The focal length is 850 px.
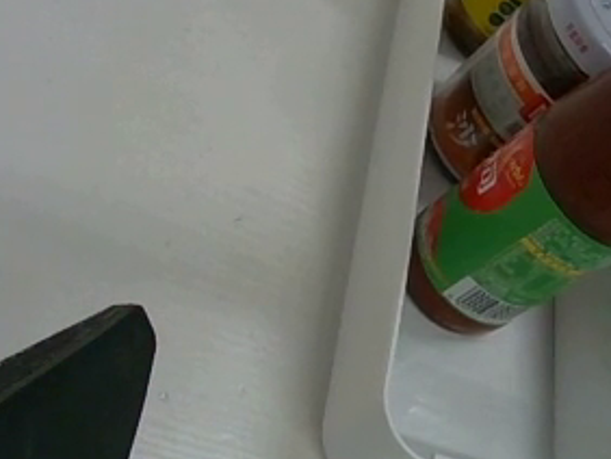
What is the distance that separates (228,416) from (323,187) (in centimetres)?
9.7

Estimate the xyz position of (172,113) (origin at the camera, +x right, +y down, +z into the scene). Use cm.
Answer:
(-4.6, -4.1, 30.5)

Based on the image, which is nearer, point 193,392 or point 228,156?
point 193,392

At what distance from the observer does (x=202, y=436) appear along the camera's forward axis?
0.257m

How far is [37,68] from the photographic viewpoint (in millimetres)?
289

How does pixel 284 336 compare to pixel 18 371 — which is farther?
pixel 284 336

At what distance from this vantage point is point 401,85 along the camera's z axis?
33.4 cm

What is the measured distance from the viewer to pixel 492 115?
1.030 feet

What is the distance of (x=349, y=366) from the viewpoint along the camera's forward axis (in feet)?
0.883

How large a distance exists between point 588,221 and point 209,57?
0.156 m

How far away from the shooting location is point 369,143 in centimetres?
34.0

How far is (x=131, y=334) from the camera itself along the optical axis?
145 millimetres

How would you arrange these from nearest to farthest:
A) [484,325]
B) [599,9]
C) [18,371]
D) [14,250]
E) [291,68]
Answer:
[18,371] < [14,250] < [599,9] < [484,325] < [291,68]

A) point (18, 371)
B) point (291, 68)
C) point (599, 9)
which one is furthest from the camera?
point (291, 68)

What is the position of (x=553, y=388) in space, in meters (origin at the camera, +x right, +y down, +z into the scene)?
(0.098, 0.063, 0.323)

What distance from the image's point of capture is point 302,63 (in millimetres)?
343

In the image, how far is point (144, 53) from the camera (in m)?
0.311

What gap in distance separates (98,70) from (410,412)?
0.522ft

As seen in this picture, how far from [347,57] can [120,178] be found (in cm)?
12.0

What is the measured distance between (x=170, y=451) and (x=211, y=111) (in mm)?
124

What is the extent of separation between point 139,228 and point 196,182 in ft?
0.091

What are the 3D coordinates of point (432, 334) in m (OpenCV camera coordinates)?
(0.047, 0.039, 0.310)

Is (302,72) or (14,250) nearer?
(14,250)
